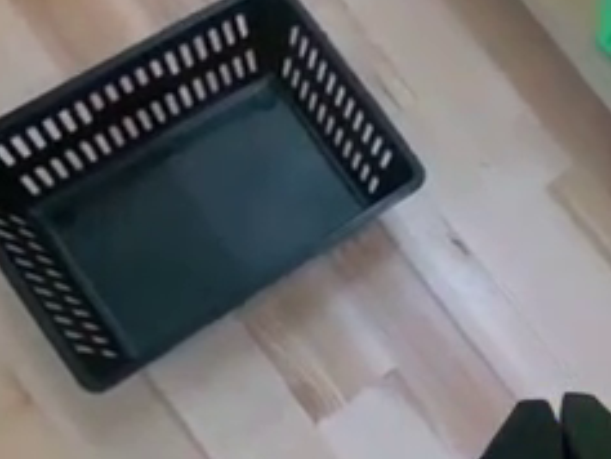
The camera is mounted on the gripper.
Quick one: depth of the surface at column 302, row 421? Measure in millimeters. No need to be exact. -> 367 mm
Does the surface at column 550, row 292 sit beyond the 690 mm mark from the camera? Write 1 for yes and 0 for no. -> 0
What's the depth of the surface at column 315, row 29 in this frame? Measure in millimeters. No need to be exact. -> 360 mm
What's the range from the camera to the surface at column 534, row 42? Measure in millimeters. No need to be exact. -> 421 mm
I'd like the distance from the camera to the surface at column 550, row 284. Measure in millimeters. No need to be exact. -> 385 mm
